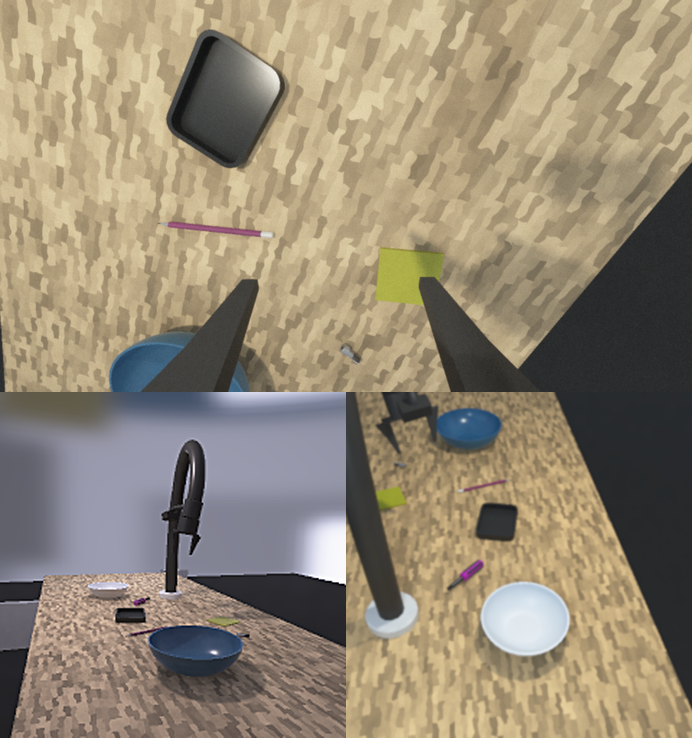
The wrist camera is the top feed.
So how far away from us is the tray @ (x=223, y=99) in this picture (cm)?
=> about 28.3 cm
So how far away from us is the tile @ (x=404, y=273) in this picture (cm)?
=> about 32.6 cm
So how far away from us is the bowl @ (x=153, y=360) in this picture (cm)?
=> about 39.6 cm
